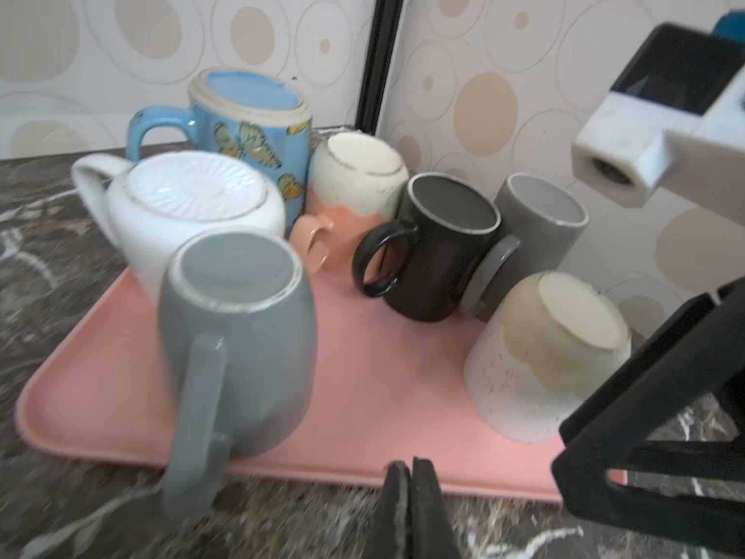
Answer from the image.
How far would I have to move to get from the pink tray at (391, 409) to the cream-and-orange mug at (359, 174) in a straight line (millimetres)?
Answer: 166 mm.
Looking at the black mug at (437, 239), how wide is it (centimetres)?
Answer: 7.8 cm.
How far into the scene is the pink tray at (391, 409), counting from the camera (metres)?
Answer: 0.235 m.
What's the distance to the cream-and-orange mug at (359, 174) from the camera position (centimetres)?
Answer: 25.4 cm.
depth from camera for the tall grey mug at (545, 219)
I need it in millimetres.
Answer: 252 mm.
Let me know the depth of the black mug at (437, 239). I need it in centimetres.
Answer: 24.5 cm.
